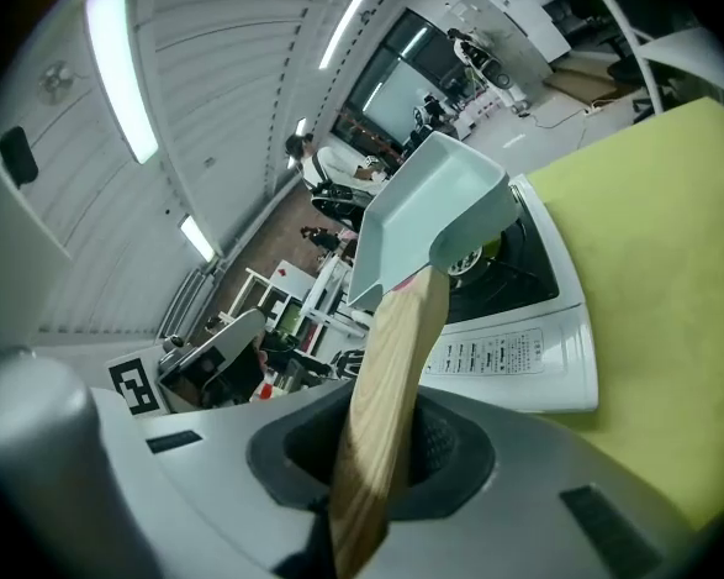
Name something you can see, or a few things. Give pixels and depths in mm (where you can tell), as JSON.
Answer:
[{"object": "pan", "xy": [429, 208]}, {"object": "handle", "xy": [392, 382]}, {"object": "stove", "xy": [533, 332], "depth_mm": 132}]

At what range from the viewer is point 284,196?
4341 mm

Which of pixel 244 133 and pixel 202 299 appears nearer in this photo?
pixel 244 133

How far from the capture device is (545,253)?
15.6cm

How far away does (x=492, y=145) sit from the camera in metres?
1.874

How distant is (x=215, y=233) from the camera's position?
305.0cm

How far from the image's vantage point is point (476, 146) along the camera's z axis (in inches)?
89.36

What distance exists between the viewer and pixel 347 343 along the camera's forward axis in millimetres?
2758

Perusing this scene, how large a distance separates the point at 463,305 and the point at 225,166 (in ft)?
11.342

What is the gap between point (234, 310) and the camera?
3258 millimetres

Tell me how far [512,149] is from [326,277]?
8.894ft

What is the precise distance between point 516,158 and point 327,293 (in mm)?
2735

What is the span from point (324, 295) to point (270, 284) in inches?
72.05

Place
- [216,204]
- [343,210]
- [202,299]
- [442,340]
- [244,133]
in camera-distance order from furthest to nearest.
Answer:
[202,299]
[216,204]
[244,133]
[343,210]
[442,340]

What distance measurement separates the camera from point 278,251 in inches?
163.25

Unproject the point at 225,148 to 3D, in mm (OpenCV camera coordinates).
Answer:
(-1912, -1920, 1906)

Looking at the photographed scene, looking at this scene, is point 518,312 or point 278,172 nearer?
point 518,312

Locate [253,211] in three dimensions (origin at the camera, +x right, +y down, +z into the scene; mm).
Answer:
(-2576, -1821, 3932)
